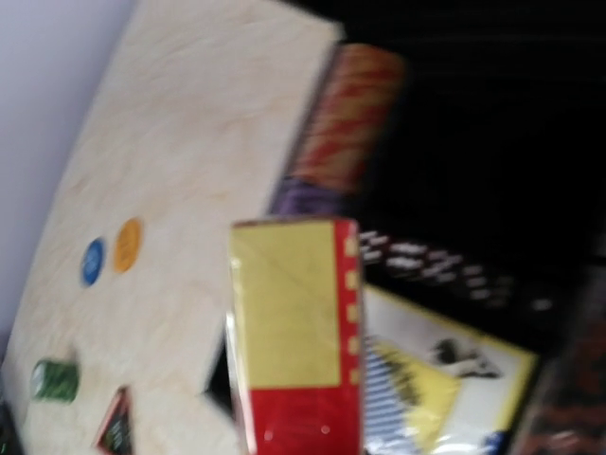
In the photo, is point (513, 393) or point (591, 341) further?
point (513, 393)

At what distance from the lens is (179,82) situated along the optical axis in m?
0.445

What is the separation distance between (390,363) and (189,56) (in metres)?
0.374

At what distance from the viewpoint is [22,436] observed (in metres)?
0.514

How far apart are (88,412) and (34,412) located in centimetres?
16.0

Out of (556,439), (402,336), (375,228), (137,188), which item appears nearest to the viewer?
(556,439)

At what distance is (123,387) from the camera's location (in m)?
0.363

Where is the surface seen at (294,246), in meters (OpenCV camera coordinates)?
(-0.001, 0.003, 0.075)

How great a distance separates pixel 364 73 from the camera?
21.1 centimetres

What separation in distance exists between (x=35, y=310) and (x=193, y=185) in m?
0.361

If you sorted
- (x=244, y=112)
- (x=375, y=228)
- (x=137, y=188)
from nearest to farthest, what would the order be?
1. (x=375, y=228)
2. (x=244, y=112)
3. (x=137, y=188)

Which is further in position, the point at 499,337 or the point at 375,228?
the point at 375,228

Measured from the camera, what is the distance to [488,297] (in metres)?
0.163

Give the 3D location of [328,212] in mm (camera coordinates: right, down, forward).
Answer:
(13, -6, 209)

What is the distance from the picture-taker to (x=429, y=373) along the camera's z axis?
0.545ft

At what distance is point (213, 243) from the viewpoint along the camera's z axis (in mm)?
328

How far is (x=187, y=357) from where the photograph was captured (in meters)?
0.314

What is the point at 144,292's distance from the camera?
37.8cm

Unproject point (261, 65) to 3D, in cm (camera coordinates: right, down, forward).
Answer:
(-2.7, -12.1, 35.0)

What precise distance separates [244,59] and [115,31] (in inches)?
15.56

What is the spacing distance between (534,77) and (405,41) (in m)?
0.061

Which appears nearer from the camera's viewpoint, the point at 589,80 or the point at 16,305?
the point at 589,80

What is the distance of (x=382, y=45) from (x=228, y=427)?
0.221 m
